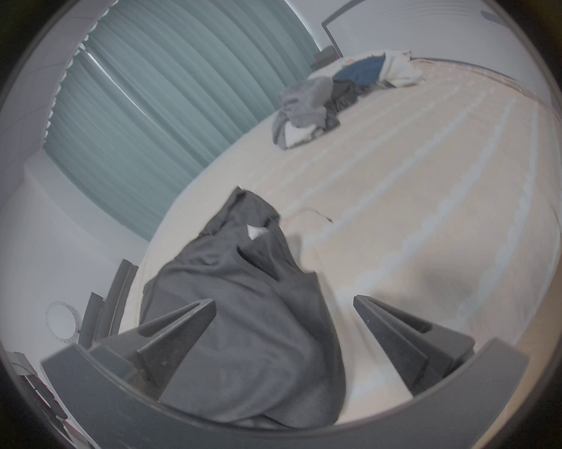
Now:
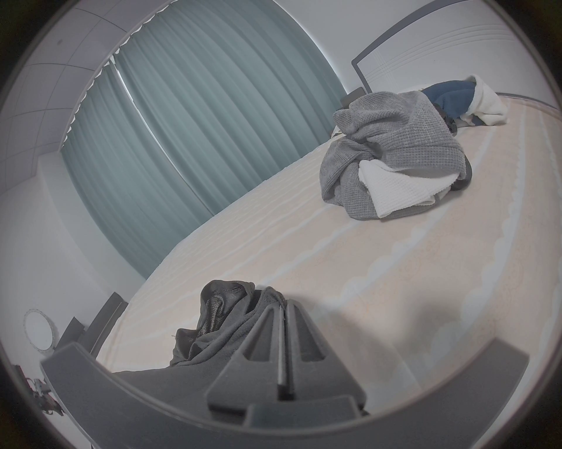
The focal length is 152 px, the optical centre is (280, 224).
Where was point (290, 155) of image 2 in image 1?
[266, 108]
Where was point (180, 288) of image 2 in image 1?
[195, 211]
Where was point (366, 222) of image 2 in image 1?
[284, 150]
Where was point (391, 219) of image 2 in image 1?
[294, 147]
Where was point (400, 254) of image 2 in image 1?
[289, 158]
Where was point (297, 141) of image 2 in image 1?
[272, 96]
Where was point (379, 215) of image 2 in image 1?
[288, 146]
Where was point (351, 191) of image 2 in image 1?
[281, 136]
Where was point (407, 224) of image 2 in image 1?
[297, 148]
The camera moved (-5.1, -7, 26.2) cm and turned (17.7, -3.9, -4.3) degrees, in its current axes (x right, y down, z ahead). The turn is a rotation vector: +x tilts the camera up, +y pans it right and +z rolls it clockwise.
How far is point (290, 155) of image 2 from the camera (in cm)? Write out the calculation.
In image 1: (266, 108)
Lens distortion: too large to triangulate
Estimated depth ≈ 125.9 cm
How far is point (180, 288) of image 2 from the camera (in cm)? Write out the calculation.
In image 1: (195, 211)
Lens distortion: too large to triangulate
Estimated depth ≈ 34.5 cm
